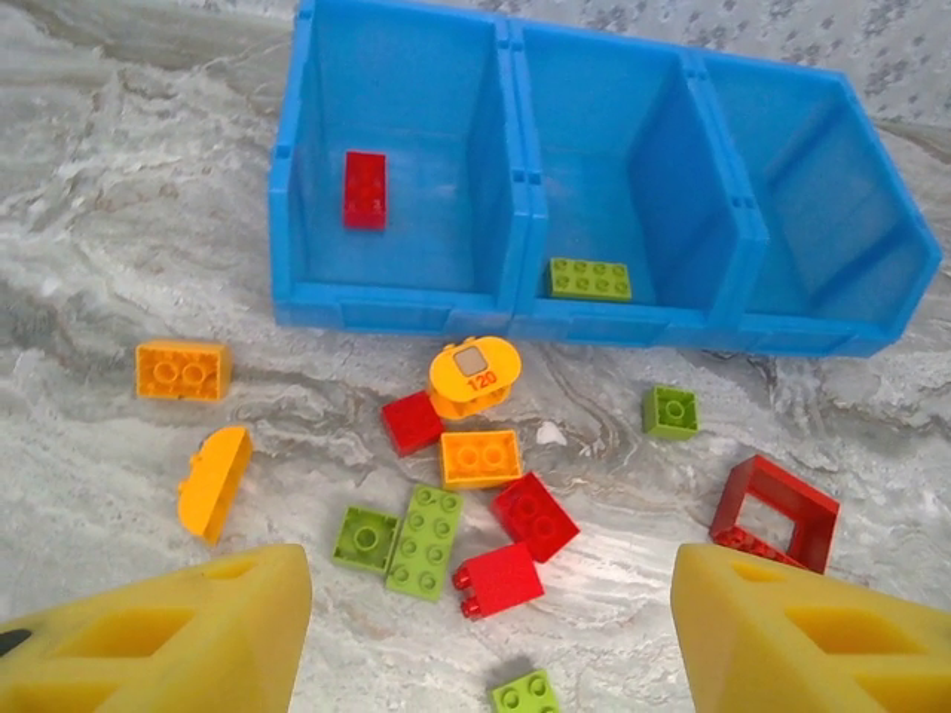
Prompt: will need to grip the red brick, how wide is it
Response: 31 millimeters

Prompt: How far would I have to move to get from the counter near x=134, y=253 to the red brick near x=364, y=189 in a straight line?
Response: 171 millimeters

